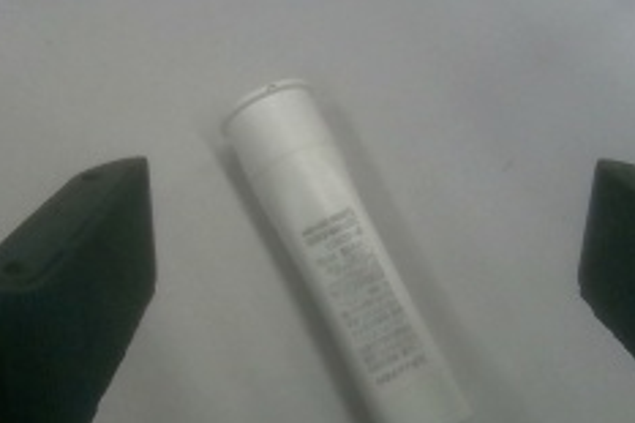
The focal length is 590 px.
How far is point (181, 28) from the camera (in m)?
0.18
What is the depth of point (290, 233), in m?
0.14
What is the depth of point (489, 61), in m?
0.18
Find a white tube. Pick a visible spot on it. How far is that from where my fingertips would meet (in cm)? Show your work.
Where the fingertips would meet: pixel (359, 184), depth ≈ 11.2 cm
White tube: pixel (276, 126), depth ≈ 14.3 cm
Ahead = object depth - fingertip depth = 14.3 - 11.2 = 3.1 cm
Right of the fingertips ≈ -1.7 cm
Down from the fingertips ≈ -1.2 cm
Straight-line distance = √(ahead² + right² + down²) = √(3.1² + (-1.7)² + (-1.2)²) = 3.7 cm
